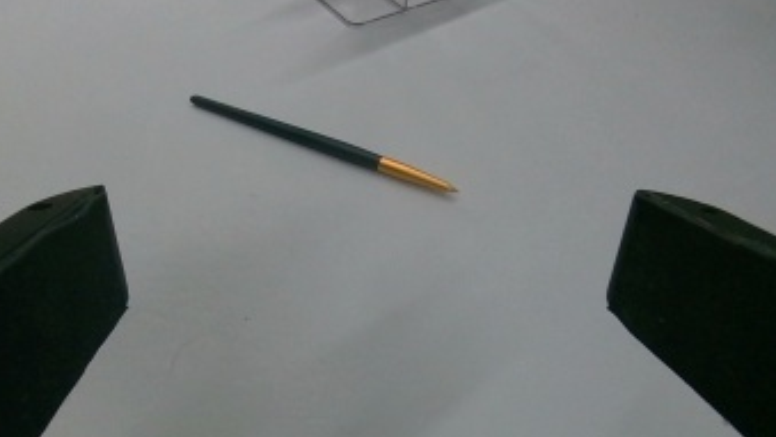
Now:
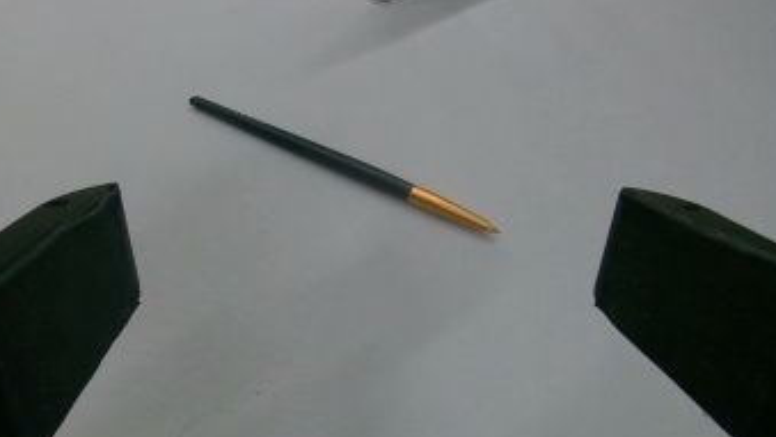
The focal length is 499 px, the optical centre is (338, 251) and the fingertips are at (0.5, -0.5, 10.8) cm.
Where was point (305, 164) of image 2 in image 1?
[291, 147]
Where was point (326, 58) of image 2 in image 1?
[307, 67]
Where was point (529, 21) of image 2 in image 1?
[483, 38]
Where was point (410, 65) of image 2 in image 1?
[380, 71]
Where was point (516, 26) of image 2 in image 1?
[471, 41]
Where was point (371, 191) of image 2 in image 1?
[348, 165]
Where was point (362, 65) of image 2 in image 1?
[338, 71]
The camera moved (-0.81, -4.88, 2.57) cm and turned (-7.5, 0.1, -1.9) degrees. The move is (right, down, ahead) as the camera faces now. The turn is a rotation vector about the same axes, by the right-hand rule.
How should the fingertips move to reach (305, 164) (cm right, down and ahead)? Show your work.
Match in image 1: (291, 147)
Lens distortion: small
With the camera's turn undone = (291, 147) rotated by (7.5, -0.1, 1.9) degrees = (293, 75)
Disparity in y = 75 − 164 = -89 px
Pixels from centre = 75 − 251 = -176 px
Depth = (focal length × move down − pixels from centre × move ahead) / disparity = (499 × (-4.88) − (-176) × 2.57) / (-89) = (-2435.12 − (-452.32)) / (-89) = -1982.8 / (-89) = 22.3 cm
Right of the camera = (x − centre x) × depth / focal length = (305 − 338) × 22.3 / 499 = -1.5 cm
Down from the camera = (y − centre y) × depth / focal length = (164 − 251) × 22.3 / 499 = -3.9 cm
From the fingertips = (right, down, depth) − fingertips = (-1.5, -3.9, 22.3) − (0.5, -0.5, 10.8) = (-2.0, -3.4, 11.5) cm
Is that point where the fingertips would close? no
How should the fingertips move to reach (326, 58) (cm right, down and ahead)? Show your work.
Match in image 1: (307, 67)
Lens distortion: small
With the camera's turn undone = (307, 67) rotated by (7.5, -0.1, 1.9) degrees = (312, -12)
Disparity in y = -12 − 58 = -70 px
Pixels from centre = -12 − 251 = -263 px
Depth = (focal length × move down − pixels from centre × move ahead) / disparity = (499 × (-4.88) − (-263) × 2.57) / (-70) = (-2435.12 − (-675.91)) / (-70) = -1759.21 / (-70) = 25.1 cm
Right of the camera = (x − centre x) × depth / focal length = (326 − 338) × 25.1 / 499 = -0.6 cm
Down from the camera = (y − centre y) × depth / focal length = (58 − 251) × 25.1 / 499 = -9.7 cm
From the fingertips = (right, down, depth) − fingertips = (-0.6, -9.7, 25.1) − (0.5, -0.5, 10.8) = (-1.1, -9.2, 14.3) cm
Is that point where the fingertips would close? no
